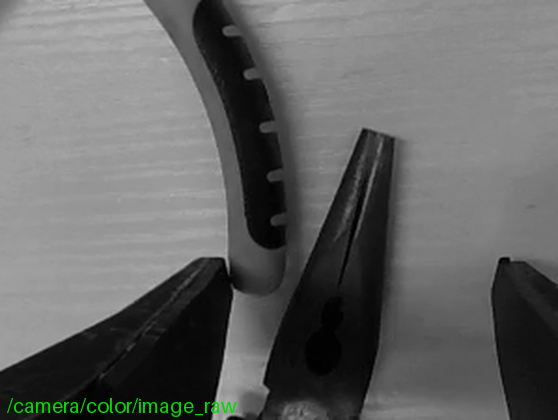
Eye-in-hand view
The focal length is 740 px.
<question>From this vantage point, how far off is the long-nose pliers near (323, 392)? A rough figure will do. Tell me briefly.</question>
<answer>That's 151 mm.</answer>
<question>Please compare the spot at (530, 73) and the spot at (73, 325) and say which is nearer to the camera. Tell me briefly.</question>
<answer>The spot at (530, 73), by the look of it.</answer>
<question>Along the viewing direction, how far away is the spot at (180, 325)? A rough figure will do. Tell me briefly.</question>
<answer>Its depth is about 115 mm.</answer>
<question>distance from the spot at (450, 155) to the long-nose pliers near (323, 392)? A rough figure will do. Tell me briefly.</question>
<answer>The distance is about 54 mm.</answer>
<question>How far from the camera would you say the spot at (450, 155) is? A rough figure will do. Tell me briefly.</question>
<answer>I'd estimate 145 mm.</answer>
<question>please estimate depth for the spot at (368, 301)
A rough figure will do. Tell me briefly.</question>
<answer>About 147 mm from the camera.</answer>
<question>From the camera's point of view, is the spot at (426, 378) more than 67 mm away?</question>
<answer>Yes</answer>
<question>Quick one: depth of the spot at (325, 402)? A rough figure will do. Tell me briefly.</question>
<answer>Around 151 mm.</answer>
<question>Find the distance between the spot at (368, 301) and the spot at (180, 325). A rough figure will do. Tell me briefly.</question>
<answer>Straight line: 46 mm.</answer>
